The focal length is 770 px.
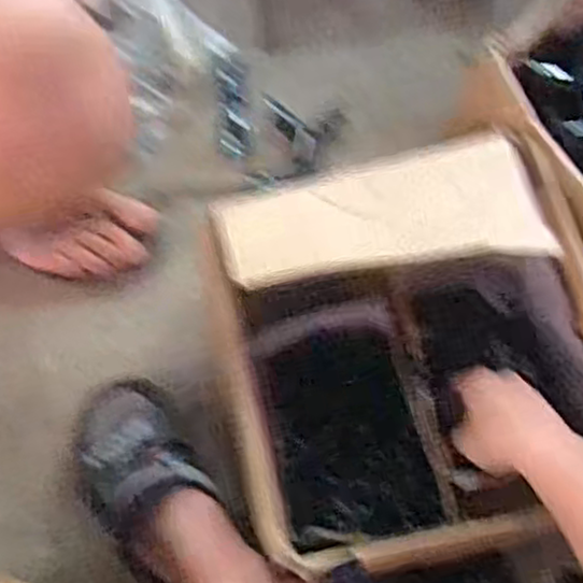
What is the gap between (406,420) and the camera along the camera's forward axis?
2.097 ft

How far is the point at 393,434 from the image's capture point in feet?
2.106

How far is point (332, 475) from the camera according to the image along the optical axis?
646 mm

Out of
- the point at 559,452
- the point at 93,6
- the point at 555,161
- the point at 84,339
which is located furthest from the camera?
the point at 93,6

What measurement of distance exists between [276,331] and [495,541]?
9.90 inches

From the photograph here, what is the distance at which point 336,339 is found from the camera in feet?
2.199

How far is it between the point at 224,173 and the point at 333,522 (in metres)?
0.399

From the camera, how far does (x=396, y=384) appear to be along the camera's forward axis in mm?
646

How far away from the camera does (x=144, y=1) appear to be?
0.884 m

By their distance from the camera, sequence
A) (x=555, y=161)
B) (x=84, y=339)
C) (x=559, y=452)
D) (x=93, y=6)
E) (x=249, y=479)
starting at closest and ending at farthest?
(x=559, y=452) → (x=249, y=479) → (x=555, y=161) → (x=84, y=339) → (x=93, y=6)

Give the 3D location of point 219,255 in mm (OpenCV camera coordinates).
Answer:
(-57, -28, 639)

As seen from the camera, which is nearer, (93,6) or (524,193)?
(524,193)

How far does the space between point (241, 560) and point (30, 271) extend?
14.62 inches

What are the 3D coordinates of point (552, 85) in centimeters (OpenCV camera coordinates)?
(26.1, -20.3, 77.6)

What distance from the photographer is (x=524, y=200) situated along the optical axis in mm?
637

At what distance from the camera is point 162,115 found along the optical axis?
2.893ft

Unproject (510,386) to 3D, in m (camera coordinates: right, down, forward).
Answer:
(0.172, 0.076, 0.595)

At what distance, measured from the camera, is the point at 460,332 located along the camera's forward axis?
2.489 feet

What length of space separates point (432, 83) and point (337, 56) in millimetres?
113

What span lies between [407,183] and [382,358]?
0.488ft

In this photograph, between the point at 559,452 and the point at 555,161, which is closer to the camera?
the point at 559,452

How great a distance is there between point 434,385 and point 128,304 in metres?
0.330
